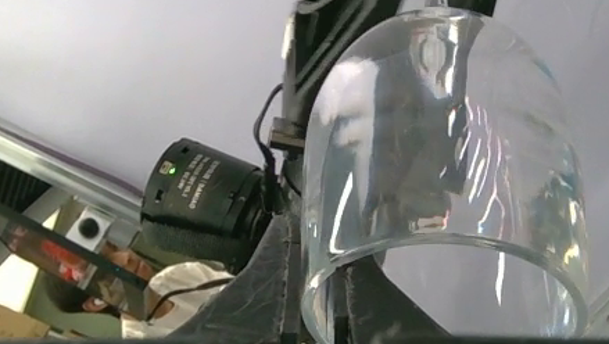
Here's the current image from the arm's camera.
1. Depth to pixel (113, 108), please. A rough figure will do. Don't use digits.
Twenty-seven inches.
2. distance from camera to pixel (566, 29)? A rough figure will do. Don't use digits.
Twenty-two inches.
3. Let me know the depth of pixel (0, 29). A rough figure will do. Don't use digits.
Twenty-six inches.
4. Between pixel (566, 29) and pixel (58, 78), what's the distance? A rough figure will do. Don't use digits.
Twenty-one inches.
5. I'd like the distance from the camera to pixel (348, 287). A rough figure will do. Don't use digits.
Four inches.
